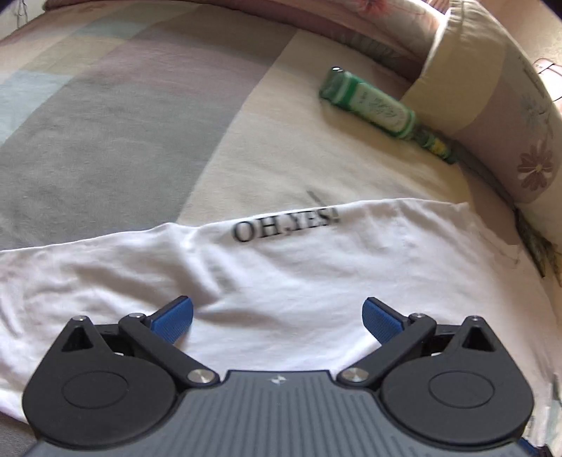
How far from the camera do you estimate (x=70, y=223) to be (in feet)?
0.460

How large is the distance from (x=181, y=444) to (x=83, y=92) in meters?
0.326

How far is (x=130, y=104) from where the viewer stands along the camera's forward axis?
0.676 ft

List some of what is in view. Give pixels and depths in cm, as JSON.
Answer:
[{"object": "bed", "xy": [105, 123], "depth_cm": 18.7}]

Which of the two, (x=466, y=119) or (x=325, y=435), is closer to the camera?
(x=325, y=435)

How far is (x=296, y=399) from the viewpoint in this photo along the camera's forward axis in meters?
0.051

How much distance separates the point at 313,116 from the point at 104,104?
0.229 meters

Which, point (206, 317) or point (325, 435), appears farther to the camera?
point (206, 317)

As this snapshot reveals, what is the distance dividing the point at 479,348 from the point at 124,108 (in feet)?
1.014

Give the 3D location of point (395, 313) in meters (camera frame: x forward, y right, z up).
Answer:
(0.118, 0.059, -0.038)

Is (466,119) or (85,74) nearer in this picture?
(85,74)

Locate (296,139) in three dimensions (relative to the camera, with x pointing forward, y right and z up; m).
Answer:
(0.244, 0.018, 0.095)

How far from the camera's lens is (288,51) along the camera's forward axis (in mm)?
357

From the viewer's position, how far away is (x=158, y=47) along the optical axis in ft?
0.890

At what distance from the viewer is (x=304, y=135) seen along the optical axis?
0.251 metres

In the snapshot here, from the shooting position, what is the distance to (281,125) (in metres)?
0.248

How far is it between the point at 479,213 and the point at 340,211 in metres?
0.263

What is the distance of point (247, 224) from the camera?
180mm
